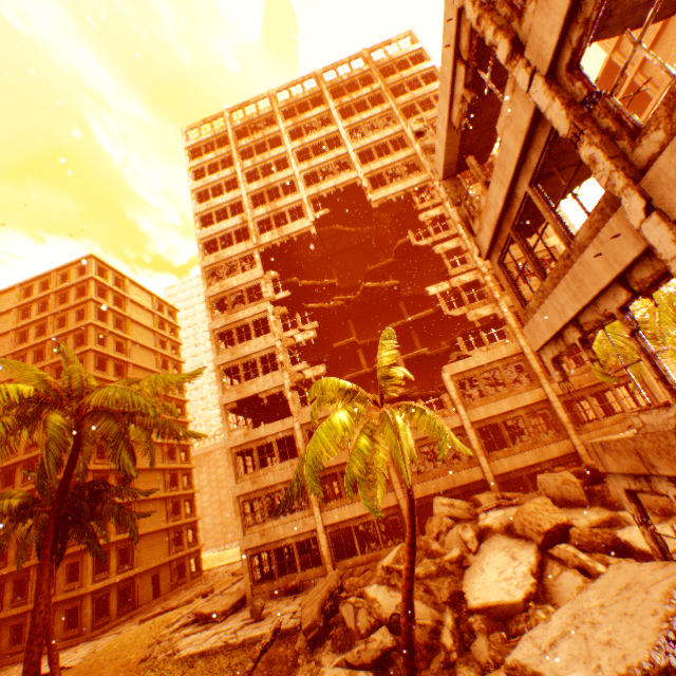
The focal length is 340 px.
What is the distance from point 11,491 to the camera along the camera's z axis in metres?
12.3

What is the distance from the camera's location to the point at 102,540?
94.3ft

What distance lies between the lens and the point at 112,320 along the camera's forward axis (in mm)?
39094

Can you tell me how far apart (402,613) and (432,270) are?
99.1 ft

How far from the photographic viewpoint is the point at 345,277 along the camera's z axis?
36125 millimetres

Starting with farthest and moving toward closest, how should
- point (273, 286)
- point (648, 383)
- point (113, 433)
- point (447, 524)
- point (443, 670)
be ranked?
1. point (273, 286)
2. point (648, 383)
3. point (447, 524)
4. point (113, 433)
5. point (443, 670)

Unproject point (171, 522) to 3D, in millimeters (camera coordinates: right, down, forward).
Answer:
(-18134, 20091, 36844)

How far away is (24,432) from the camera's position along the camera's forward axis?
12523mm

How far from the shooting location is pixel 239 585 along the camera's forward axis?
2497 cm

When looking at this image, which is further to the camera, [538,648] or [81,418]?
[81,418]

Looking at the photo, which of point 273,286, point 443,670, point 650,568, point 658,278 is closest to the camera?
point 658,278

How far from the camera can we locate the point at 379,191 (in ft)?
88.7

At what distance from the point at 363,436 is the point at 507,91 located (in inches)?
334

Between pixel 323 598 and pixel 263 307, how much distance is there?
60.1 ft

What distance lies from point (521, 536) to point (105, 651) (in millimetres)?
24570

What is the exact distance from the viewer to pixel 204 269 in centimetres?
2819

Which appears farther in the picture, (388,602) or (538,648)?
(388,602)

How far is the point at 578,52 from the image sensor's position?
4672mm

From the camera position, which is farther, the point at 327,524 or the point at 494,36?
the point at 327,524

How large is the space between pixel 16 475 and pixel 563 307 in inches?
1758

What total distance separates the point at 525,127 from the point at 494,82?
3833mm

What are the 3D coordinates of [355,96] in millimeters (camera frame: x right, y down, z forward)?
(1619, -22415, 31391)

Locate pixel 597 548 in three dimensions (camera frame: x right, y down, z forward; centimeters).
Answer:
(852, 692, 1110)
